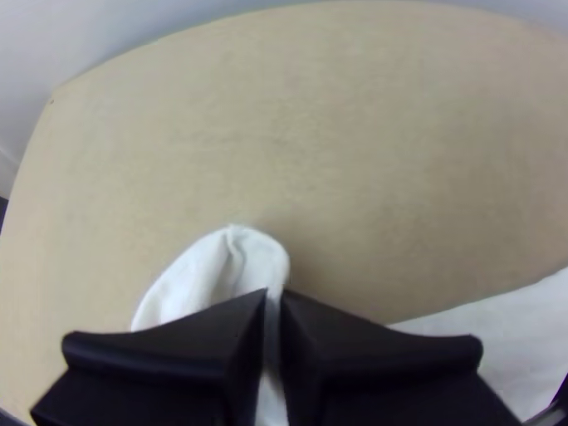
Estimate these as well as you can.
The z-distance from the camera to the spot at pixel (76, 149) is 21 cm.
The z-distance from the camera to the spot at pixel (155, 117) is 19 cm.
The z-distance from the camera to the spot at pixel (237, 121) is 17 cm.
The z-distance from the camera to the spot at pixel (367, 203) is 13 cm.
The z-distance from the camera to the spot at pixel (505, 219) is 11 cm.
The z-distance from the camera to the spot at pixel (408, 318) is 11 cm.
